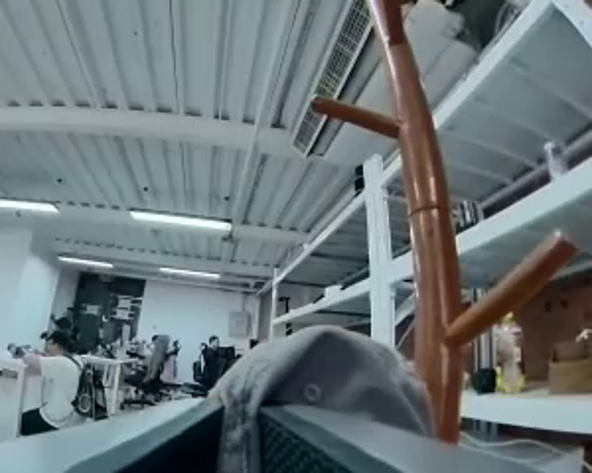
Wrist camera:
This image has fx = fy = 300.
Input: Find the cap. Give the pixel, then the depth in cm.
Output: (x=324, y=361), 11 centimetres
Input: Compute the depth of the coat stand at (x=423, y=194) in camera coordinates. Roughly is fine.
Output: Approx. 22 centimetres
